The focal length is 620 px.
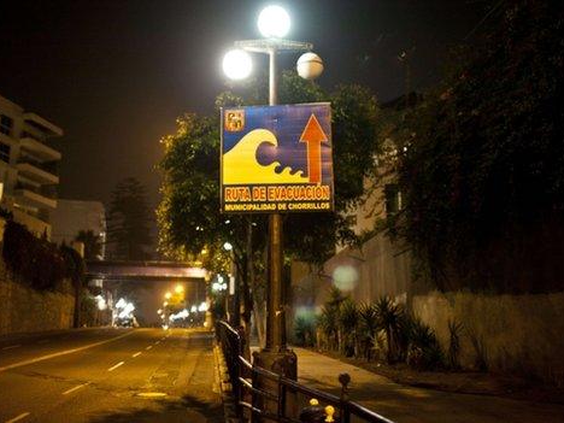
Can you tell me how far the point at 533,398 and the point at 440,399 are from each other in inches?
63.0

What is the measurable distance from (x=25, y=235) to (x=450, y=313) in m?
38.2

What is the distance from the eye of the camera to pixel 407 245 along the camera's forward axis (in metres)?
17.6

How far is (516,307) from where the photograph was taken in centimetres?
1279

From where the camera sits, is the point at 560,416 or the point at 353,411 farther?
the point at 560,416

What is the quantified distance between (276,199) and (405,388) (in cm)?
609

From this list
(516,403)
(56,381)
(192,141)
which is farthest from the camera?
(192,141)

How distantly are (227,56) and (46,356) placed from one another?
16.3 m

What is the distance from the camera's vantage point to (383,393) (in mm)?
12096

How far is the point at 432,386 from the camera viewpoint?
1299cm

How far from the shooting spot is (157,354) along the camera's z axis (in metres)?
25.1

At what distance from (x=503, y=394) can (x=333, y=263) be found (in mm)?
19910

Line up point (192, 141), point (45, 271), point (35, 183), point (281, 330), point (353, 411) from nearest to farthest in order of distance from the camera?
point (353, 411) → point (281, 330) → point (192, 141) → point (45, 271) → point (35, 183)

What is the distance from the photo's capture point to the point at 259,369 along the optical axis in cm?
742

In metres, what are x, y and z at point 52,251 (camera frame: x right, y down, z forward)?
(-20.08, 3.48, 54.98)

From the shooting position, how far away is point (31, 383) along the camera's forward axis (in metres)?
14.1

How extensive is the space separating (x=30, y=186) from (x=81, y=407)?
2646 inches

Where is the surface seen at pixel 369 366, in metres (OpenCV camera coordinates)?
(2.43, 4.32, 17.34)

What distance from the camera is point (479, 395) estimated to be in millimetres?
11391

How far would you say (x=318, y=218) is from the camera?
23684mm

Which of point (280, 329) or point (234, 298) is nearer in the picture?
point (280, 329)

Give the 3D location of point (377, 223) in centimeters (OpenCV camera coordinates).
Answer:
(341, 43, 2214)
